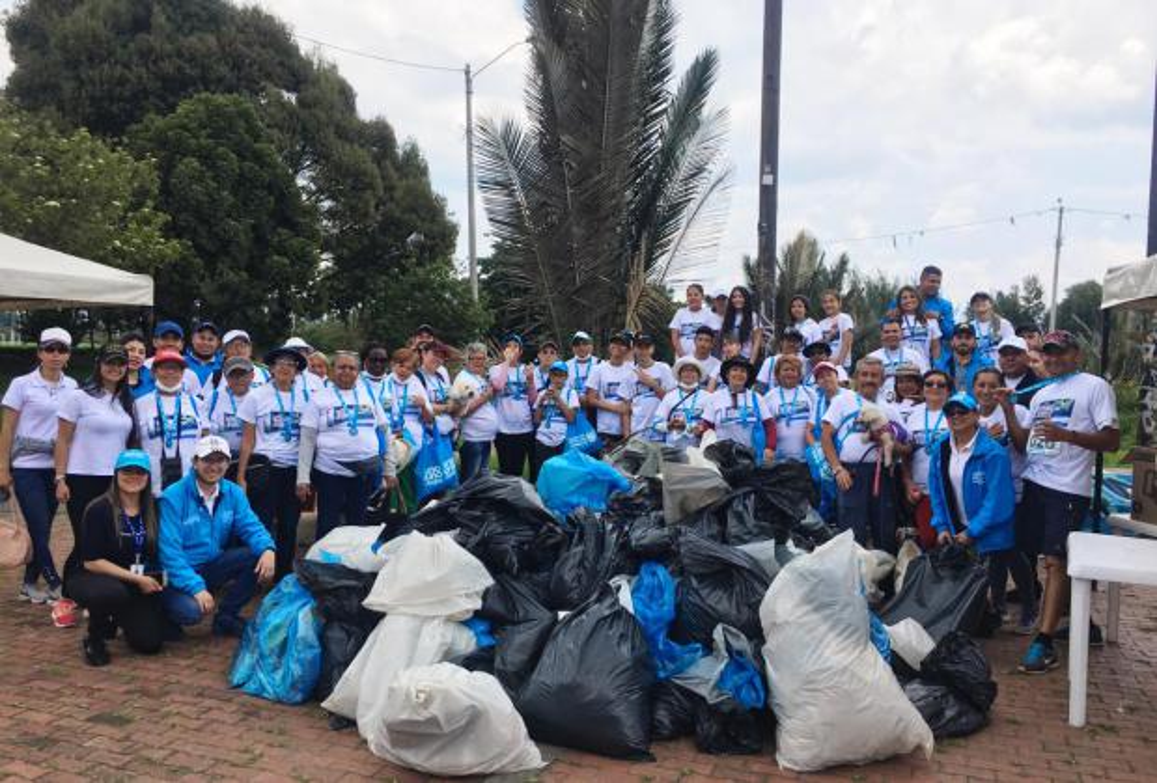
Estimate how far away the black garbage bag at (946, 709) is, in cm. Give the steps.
Opposite edges: (904, 685), (978, 732)
Real size: about 39.1 cm
Apparent size = sqrt((978 - 904)^2 + (732 - 685)^2) = 88 px
Focal length: about 910 px
Distance = focal length * real size / apparent size = 910 * 39.1 / 88 = 404.3 cm
